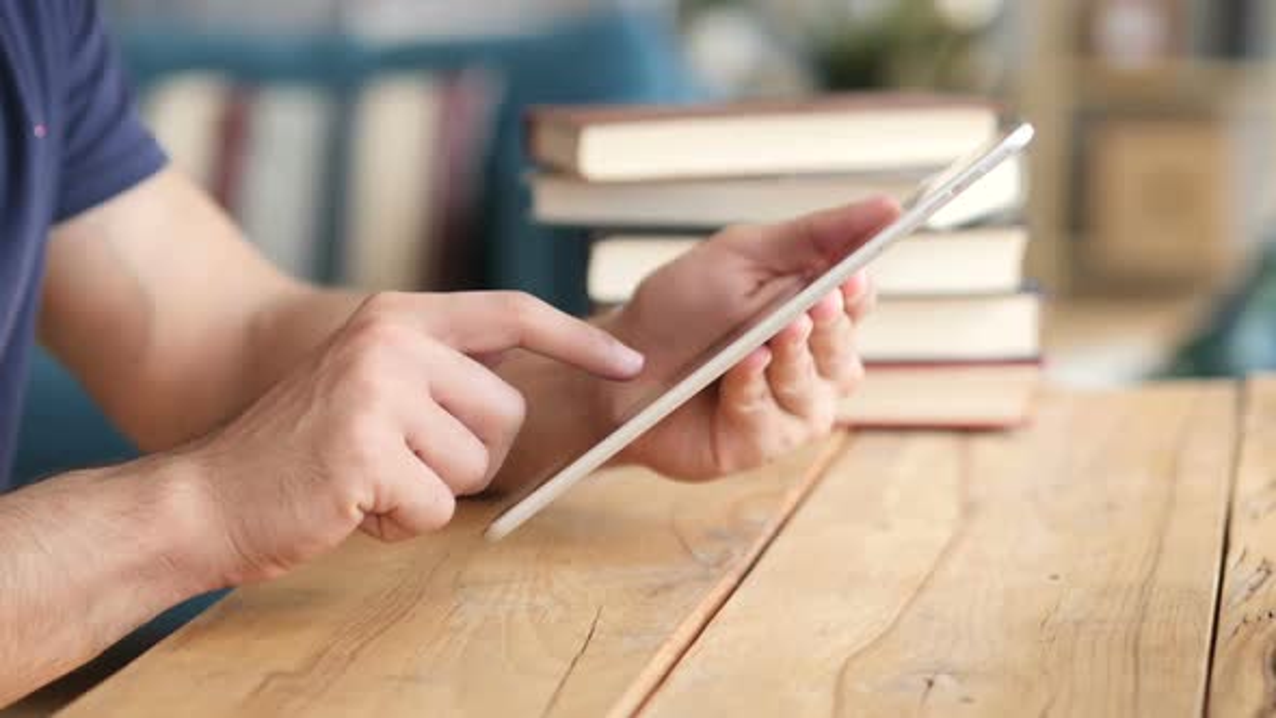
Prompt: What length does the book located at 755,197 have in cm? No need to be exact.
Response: 23cm

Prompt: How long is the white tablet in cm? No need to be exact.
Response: 24cm

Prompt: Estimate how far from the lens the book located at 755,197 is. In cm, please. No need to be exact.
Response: 137cm

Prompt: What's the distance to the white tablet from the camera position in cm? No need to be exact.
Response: 102cm

